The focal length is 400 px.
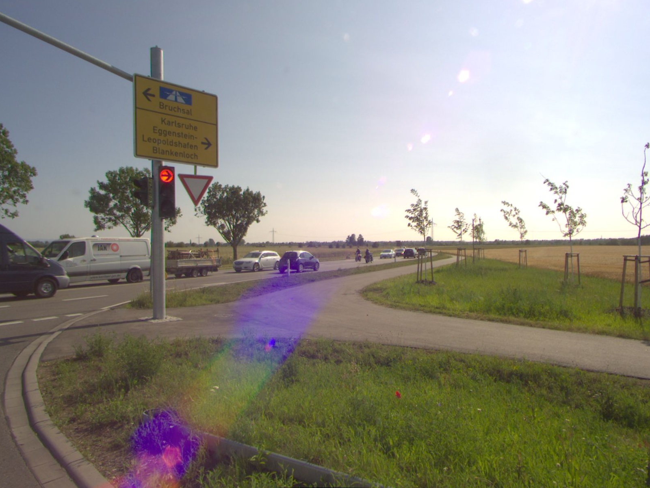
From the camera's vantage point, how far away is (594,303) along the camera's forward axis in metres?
14.3

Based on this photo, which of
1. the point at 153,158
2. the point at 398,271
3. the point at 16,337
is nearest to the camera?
the point at 16,337

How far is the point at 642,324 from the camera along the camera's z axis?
10698 millimetres

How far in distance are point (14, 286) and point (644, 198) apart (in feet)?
66.2

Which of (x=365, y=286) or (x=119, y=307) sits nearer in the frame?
(x=119, y=307)

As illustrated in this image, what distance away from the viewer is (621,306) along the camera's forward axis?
43.9 ft

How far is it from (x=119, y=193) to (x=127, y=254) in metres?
18.7

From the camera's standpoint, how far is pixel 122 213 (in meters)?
39.9

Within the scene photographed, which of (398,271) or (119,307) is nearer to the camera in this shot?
(119,307)

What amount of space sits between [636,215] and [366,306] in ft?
29.2

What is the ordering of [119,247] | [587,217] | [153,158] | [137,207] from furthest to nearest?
[137,207] > [587,217] > [119,247] > [153,158]

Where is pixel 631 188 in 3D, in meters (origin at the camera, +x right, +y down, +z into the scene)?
(9.73, -1.69, 12.76)

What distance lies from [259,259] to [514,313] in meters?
21.2

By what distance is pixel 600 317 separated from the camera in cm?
1121

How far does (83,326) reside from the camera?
26.3 feet

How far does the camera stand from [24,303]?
1197cm

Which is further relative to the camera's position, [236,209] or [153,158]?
[236,209]

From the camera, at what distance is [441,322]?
9975mm

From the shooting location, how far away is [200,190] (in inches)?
383

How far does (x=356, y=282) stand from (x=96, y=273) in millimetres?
12892

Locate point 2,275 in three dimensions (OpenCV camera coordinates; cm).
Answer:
(-1038, 97, 1272)

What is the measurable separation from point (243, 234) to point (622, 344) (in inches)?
1842

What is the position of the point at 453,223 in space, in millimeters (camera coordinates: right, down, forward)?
(10584, -1642, 32932)
